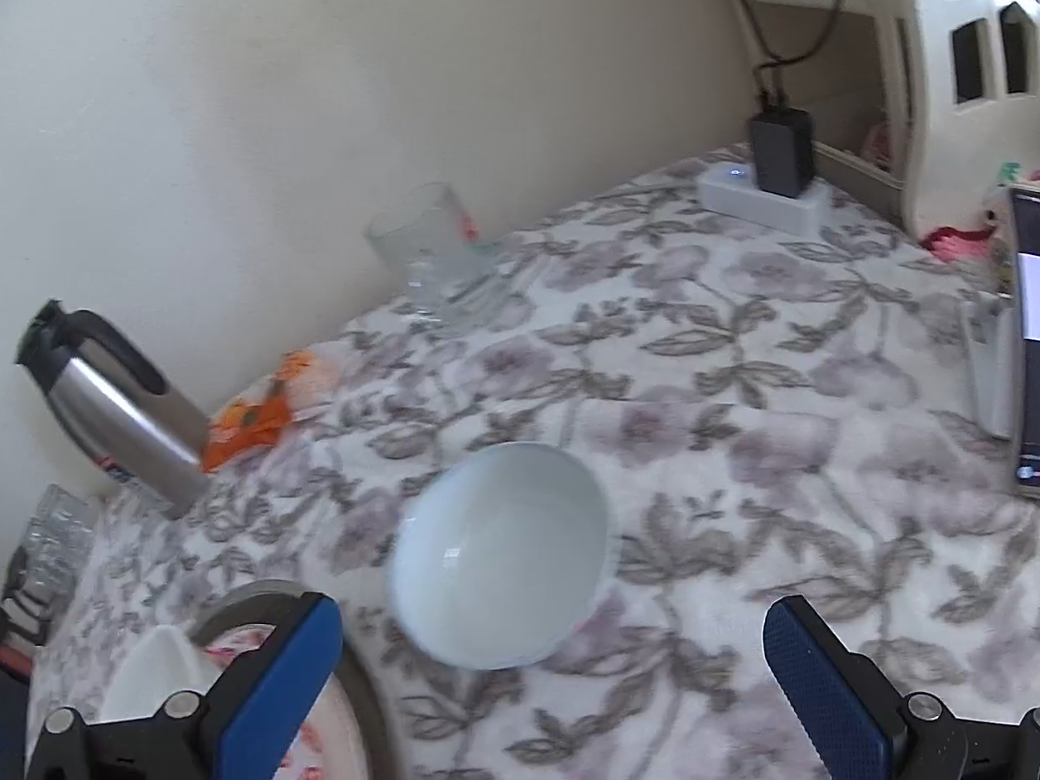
- Give your best guess for how wide the round white bowl @ <504, 556> is. Use millimetres. No need to be exact. Answer in a sentence.
- The estimated width of the round white bowl @ <504, 556> is 113 millimeters.
- what depth is the white block @ <725, 190> at
Use millimetres. No need to be exact. Answer in a sentence.
- In camera coordinates, the white block @ <725, 190> has a depth of 371 millimeters.
- distance from camera to the round white bowl @ <504, 556>? Use millimetres. No need to be exact. Answer in a sentence.
- In camera coordinates, the round white bowl @ <504, 556> has a depth of 260 millimeters.
